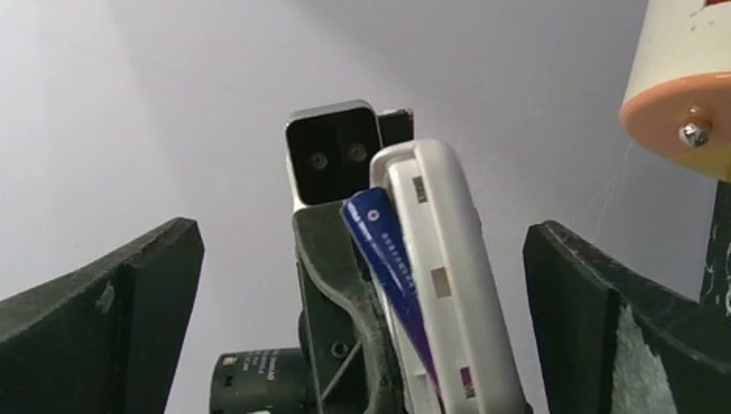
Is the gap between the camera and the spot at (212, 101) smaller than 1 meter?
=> yes
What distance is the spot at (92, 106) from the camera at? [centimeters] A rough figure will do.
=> approximately 78 centimeters
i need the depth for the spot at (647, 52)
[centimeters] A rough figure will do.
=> approximately 50 centimeters
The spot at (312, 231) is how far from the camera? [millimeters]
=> approximately 268 millimeters
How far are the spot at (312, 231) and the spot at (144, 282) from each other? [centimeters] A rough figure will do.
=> approximately 15 centimeters
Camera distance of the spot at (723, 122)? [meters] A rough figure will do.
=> approximately 0.46 meters
